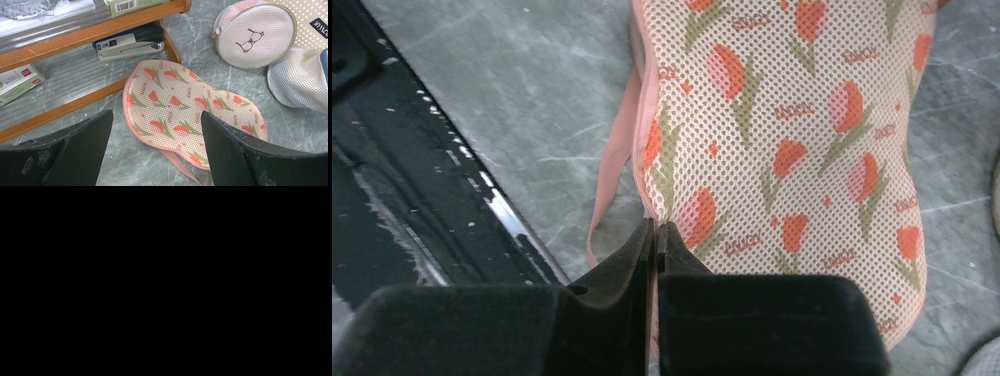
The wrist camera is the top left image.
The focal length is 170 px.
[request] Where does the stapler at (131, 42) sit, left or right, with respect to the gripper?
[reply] From what I can see, left.
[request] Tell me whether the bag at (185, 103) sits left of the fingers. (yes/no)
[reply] No.
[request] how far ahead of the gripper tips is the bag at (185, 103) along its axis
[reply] I'd say 12.0 cm.
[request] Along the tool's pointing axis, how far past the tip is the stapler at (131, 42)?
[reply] 22.0 cm from the fingertips.
